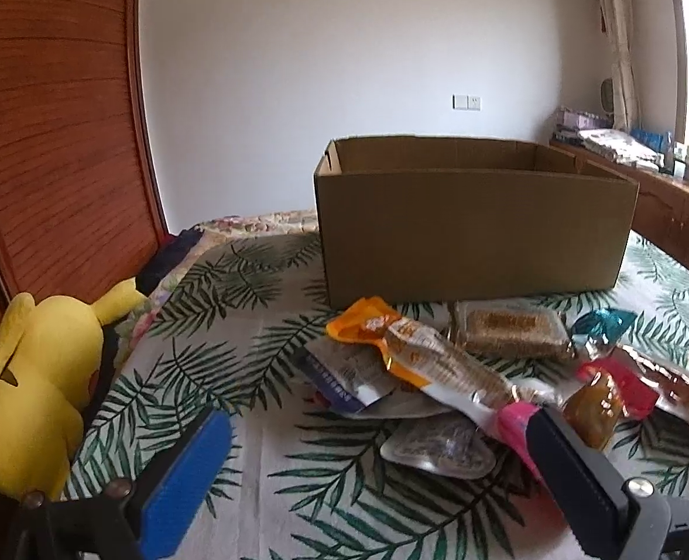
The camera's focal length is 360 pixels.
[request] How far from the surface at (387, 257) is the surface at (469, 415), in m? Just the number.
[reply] 0.156
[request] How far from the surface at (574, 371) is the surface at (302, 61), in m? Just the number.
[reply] 2.086
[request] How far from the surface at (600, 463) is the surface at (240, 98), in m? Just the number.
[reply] 2.229
